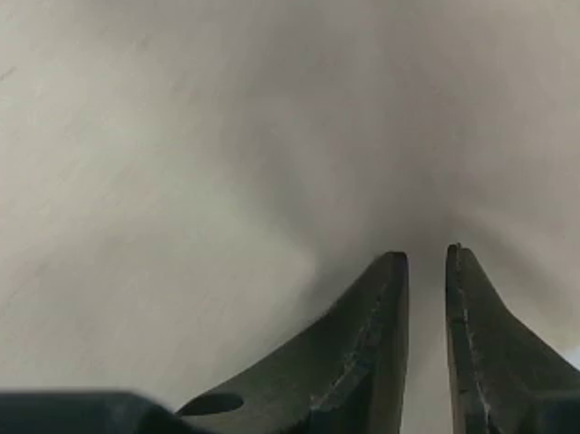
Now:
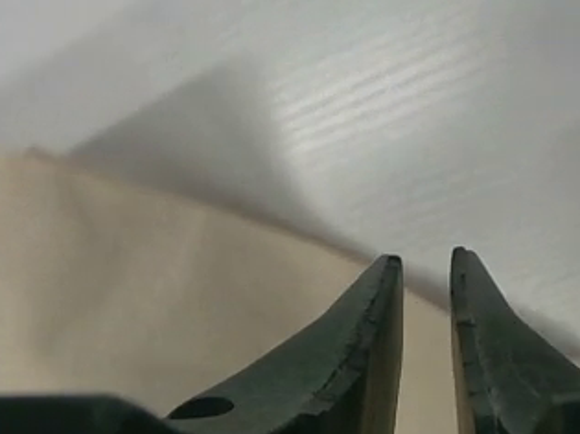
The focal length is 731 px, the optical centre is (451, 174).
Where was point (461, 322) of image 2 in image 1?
on the gripper
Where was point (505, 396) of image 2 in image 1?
on the gripper
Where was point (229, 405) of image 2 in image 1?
on the gripper
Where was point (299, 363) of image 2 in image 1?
on the gripper
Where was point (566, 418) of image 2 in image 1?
on the gripper
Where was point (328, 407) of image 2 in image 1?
on the gripper
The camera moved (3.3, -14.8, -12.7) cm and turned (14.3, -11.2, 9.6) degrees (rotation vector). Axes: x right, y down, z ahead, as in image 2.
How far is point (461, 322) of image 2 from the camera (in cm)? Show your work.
Same point in image 1: it moves with the camera, so can't triangulate
Estimated depth ≈ 10.4 cm
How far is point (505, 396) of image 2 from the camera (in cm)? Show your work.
Same point in image 1: it moves with the camera, so can't triangulate
Estimated depth ≈ 7.7 cm
